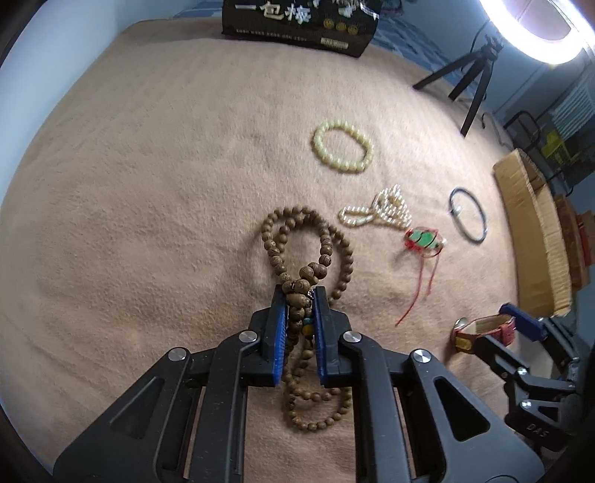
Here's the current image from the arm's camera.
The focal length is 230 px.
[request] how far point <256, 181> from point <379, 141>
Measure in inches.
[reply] Around 5.4in.
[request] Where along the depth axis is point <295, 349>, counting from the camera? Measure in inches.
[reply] Around 5.1in.
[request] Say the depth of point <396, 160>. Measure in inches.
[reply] Around 8.1in.
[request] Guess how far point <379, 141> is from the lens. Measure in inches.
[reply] Around 8.4in.
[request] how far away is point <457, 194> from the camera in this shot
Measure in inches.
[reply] Around 8.5in.
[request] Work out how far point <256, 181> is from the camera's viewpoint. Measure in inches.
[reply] Around 6.4in.
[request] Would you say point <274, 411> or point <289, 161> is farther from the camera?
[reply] Point <289, 161>.
